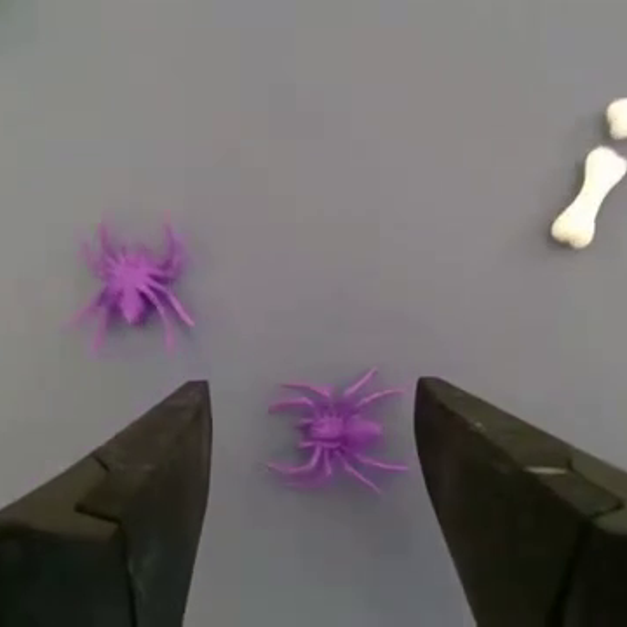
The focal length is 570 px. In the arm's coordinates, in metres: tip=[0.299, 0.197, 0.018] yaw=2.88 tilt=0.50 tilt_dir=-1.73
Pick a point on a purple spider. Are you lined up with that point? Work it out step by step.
Purple spider: pixel (333, 429)
Spot straight below the gripper: (318, 408)
Error right in the picture ≈ 0.003 m
Error up in the picture ≈ -0.004 m
Picture right, in the arm's axes = (cos(yaw), sin(yaw)) = (cos(2.88), sin(2.88)) = (-0.966, 0.259)
Picture up, in the arm's axes = (-sin(yaw), cos(yaw)) = (-0.259, -0.966)
Move = error right · picture right + error up · picture up = 0.003 · (-0.966, 0.259) + (-0.004) · (-0.259, -0.966) = (-0.002, 0.005) m
New position = tip + move = (0.299, 0.197) + (-0.002, 0.005) = (0.297, 0.202) m
Distance to move = √((-0.002)² + 0.005²) = 0.005 m
Lined up (within 0.02 m)? 0.005 < 0.02, so yes
